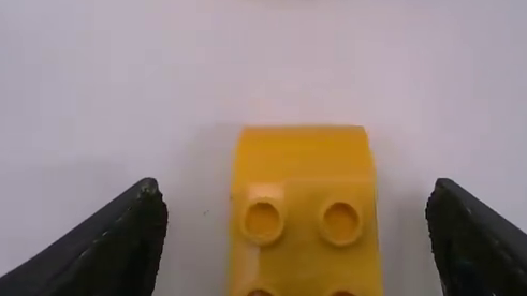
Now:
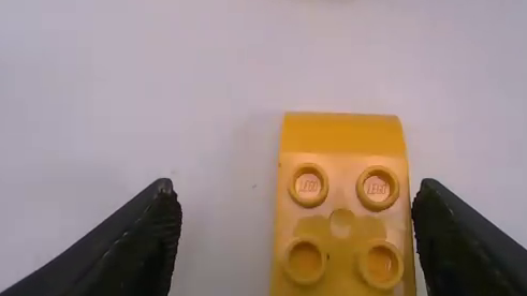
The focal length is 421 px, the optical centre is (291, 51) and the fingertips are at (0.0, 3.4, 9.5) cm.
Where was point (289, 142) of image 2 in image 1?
[244, 166]
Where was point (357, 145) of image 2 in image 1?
[315, 170]
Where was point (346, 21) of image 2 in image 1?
[309, 19]
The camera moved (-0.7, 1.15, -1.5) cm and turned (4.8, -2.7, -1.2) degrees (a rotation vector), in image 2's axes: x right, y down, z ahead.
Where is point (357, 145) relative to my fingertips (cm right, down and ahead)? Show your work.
In image 1: (315, 170)
Lens distortion: small
With the camera's turn undone = (315, 170) rotated by (-4.8, 2.7, 1.2) degrees = (333, 210)
Shift in y = 210 - 145 = 65 px
Pixels from centre = 210 - 51 = 159 px
Depth = (focal length × move down - pixels from centre × move ahead) / shift = (421 × 1.15 - 159 × (-1.5)) / 65 = (484.15 - (-238.5)) / 65 = 722.65 / 65 = 11.1 cm
Right of the camera = (x - centre x) × depth / focal length = (357 - 291) × 11.1 / 421 = 1.7 cm
Down from the camera = (y - centre y) × depth / focal length = (145 - 51) × 11.1 / 421 = 2.5 cm
From the fingertips = (right, down, depth) - fingertips = (1.7, 2.5, 11.1) - (0.0, 3.4, 9.5) = (1.7, -0.9, 1.6) cm
Would closing now pinch that exact spot? no
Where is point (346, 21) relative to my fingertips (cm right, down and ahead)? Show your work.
In image 1: (309, 19)
Lens distortion: small
With the camera's turn undone = (309, 19) rotated by (-4.8, 2.7, 1.2) degrees = (329, 55)
Shift in y = 55 - 21 = 34 px
Pixels from centre = 55 - 51 = 4 px
Depth = (focal length × move down - pixels from centre × move ahead) / shift = (421 × 1.15 - 4 × (-1.5)) / 34 = (484.15 - (-6)) / 34 = 490.15 / 34 = 14.4 cm
Right of the camera = (x - centre x) × depth / focal length = (346 - 291) × 14.4 / 421 = 1.9 cm
Down from the camera = (y - centre y) × depth / focal length = (21 - 51) × 14.4 / 421 = -1.0 cm
From the fingertips = (right, down, depth) - fingertips = (1.9, -1.0, 14.4) - (0.0, 3.4, 9.5) = (1.9, -4.4, 4.9) cm
Would closing now pinch that exact spot? no
